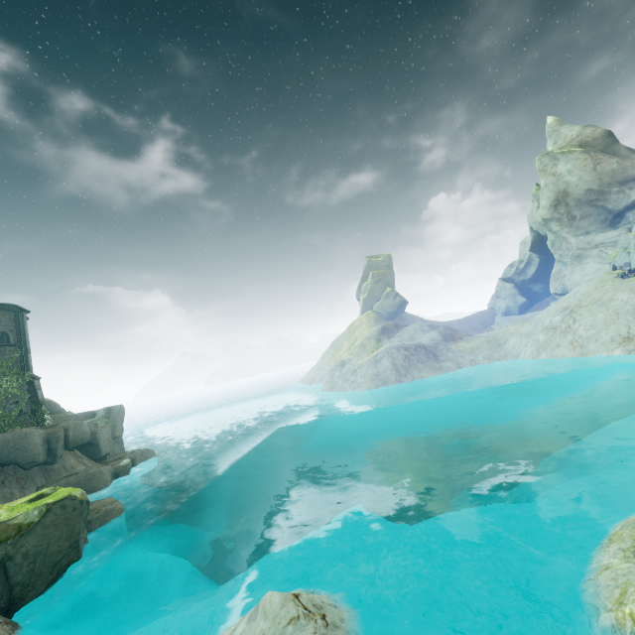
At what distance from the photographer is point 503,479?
66.4ft

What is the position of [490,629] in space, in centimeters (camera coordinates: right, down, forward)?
(342, 617, 627)

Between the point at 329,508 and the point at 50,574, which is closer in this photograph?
the point at 50,574

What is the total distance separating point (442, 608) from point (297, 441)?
35.5 meters

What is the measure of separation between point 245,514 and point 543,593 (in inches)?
1171

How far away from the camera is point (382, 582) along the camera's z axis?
8.12 m

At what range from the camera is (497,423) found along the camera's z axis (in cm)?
2723

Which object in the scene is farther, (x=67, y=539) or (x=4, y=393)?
(x=4, y=393)

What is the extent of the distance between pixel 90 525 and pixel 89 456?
50.2 feet

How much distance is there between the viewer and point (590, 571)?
22.0 ft

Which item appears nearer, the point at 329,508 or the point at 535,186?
the point at 329,508

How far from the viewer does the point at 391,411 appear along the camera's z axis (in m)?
34.2

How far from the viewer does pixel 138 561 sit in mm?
13734

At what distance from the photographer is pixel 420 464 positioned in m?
27.2

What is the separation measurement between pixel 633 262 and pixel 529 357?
1396 cm

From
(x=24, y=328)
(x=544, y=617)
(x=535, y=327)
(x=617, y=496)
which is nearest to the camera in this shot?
(x=544, y=617)

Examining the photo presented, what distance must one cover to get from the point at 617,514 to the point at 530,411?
771 inches

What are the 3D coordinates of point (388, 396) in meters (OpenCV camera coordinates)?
(8.41, 9.36, 37.66)

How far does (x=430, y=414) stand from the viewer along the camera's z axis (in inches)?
1247

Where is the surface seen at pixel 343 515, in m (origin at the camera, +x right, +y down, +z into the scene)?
(0.99, 7.43, 11.91)

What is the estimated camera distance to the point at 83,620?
1015cm

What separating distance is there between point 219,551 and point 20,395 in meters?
18.4

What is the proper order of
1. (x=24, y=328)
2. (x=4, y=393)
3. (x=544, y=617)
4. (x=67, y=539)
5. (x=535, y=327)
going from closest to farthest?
(x=544, y=617) < (x=67, y=539) < (x=4, y=393) < (x=24, y=328) < (x=535, y=327)
